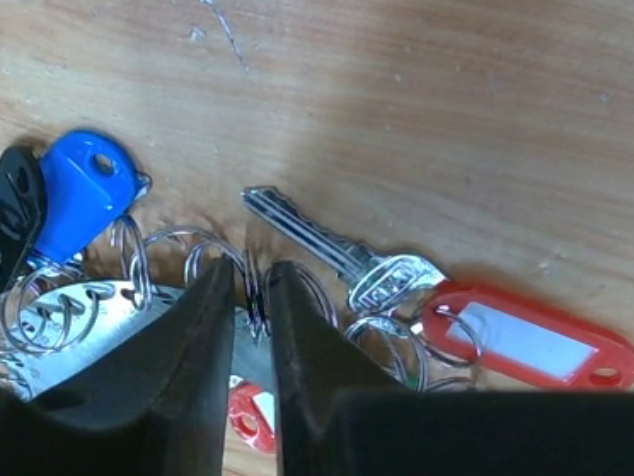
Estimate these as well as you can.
Relative to the camera, point (x=471, y=99) sits at a depth of 4.7 inches.
Behind point (x=57, y=36), at a greater camera distance, sits point (x=505, y=367), by 1.1 inches.
Point (x=111, y=169) is at a depth of 5.9 inches.
Of point (x=183, y=405) and point (x=222, y=91), the camera is farther from point (x=222, y=91).
